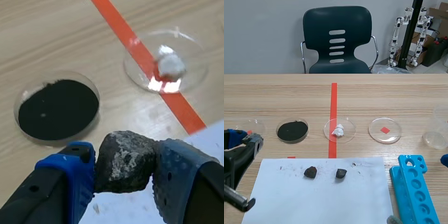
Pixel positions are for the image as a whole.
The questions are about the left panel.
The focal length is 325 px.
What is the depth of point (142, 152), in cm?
13.2
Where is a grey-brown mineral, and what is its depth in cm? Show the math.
Pixel: (125, 161)
Edges: (123, 192), (128, 130)
Size in pixels = √((128 − 123)² + (192 − 130)²) = 62 px
Physical size ≈ 2.7 cm
Distance from the camera = focal length × physical size ÷ size in pixels = 325 × 2.7 ÷ 62 = 14.2 cm
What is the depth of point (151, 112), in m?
0.328
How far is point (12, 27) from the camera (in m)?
0.402
